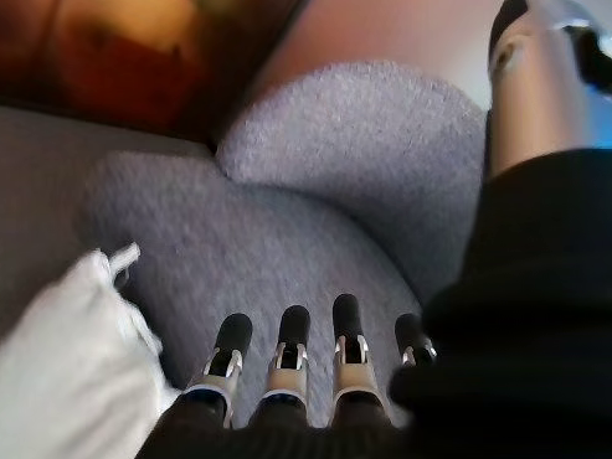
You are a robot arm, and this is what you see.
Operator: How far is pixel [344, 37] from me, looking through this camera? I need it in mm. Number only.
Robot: 1131
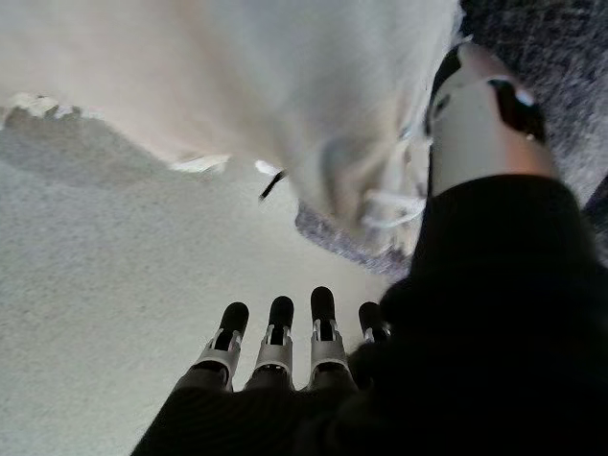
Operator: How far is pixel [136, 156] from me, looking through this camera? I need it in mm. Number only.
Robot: 332
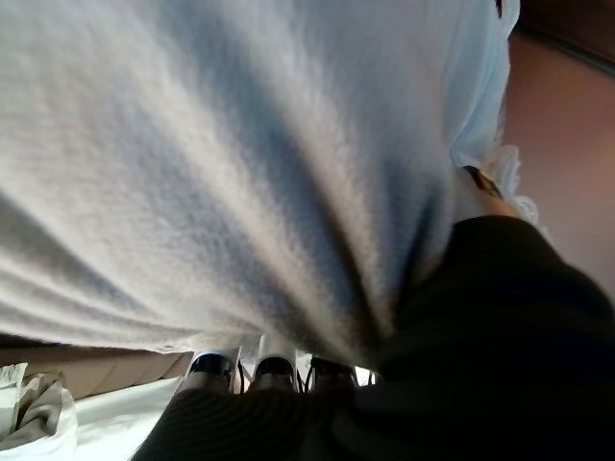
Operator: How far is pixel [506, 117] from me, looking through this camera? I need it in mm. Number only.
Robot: 881
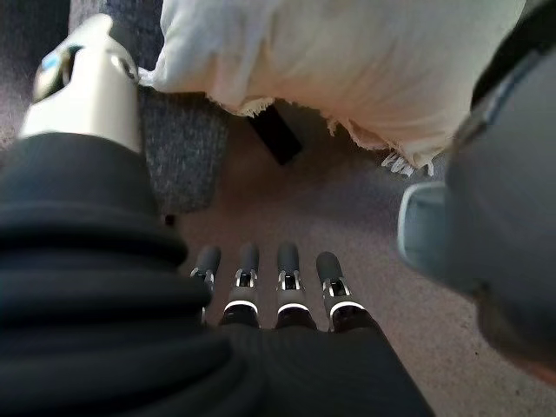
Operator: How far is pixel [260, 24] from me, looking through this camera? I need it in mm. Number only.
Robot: 212
